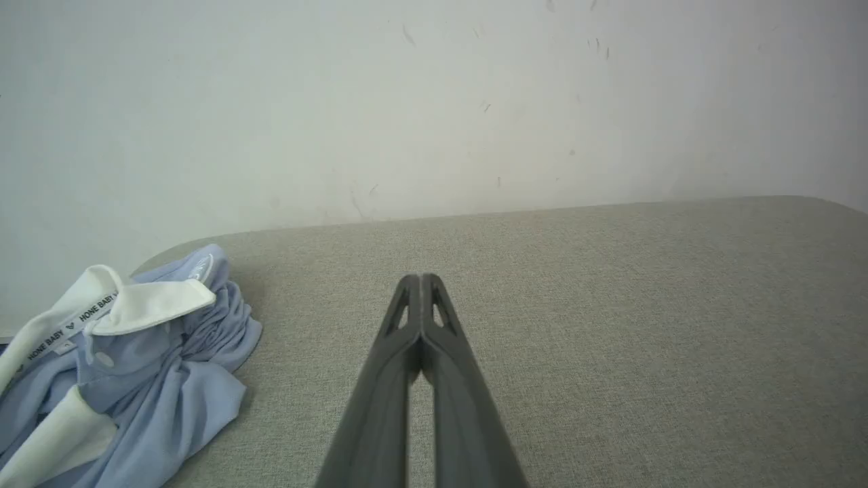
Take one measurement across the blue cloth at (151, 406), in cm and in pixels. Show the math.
Real size ≈ 9.6 cm
Endpoints: (92, 336), (192, 454)
Size in the image = √((192 − 92)² + (454 − 336)²) = 155 px
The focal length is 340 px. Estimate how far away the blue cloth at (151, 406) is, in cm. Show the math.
Distance = focal length × real size ÷ size in the image = 340 × 9.6 ÷ 155 = 21.1 cm
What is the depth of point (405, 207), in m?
0.621
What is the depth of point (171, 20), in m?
0.444
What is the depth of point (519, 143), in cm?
56.4
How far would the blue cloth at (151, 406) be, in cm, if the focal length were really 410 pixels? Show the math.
Distance = focal length × real size ÷ size in the image = 410 × 9.6 ÷ 155 = 25.4 cm
